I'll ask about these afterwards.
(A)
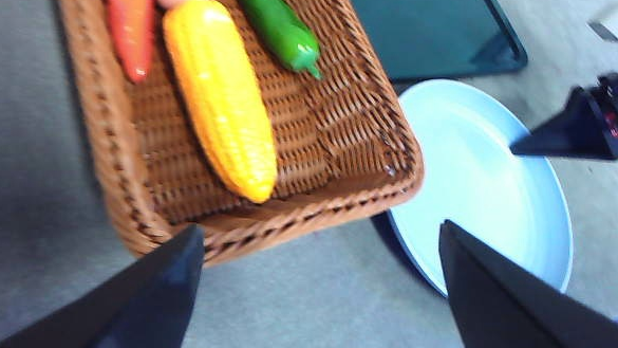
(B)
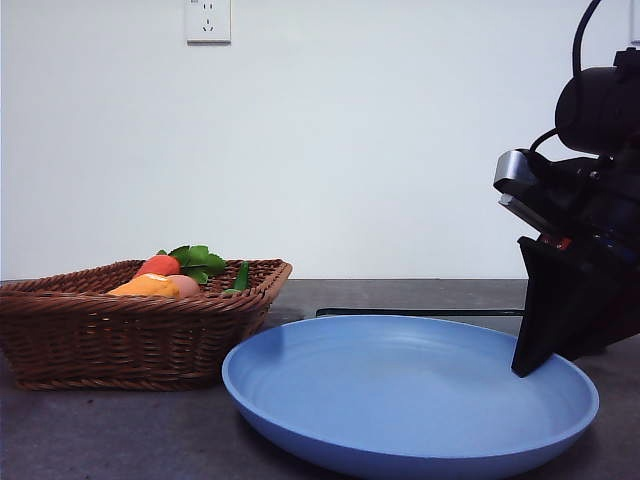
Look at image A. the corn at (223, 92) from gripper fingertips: 17.9 centimeters
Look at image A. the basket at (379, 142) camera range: 33.7 centimeters
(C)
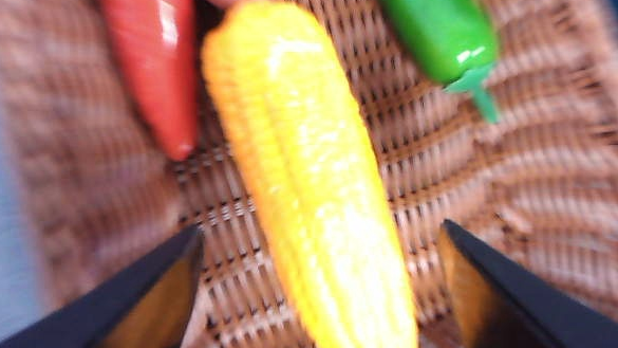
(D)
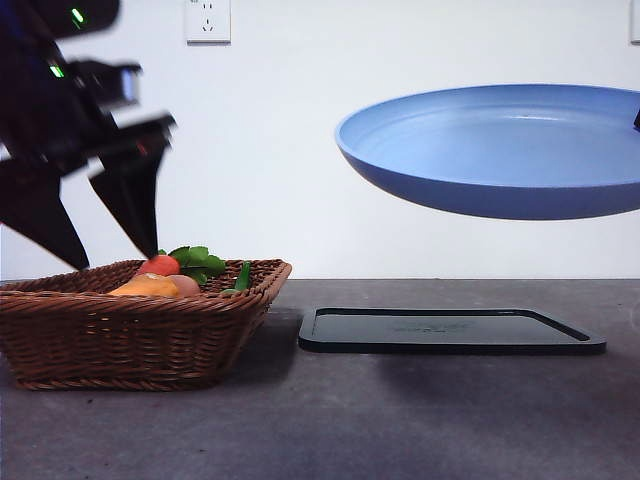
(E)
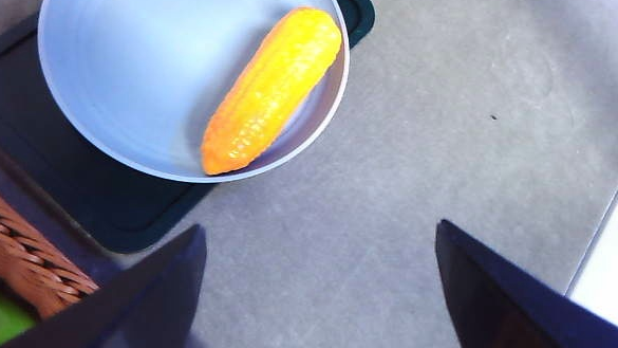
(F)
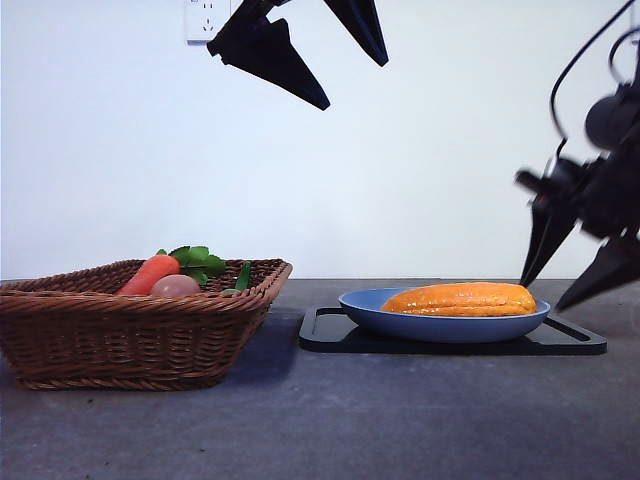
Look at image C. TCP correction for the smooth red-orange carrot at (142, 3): 6.4 centimeters to the left / 5.0 centimeters up
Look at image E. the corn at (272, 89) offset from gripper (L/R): 3.4 centimeters to the left
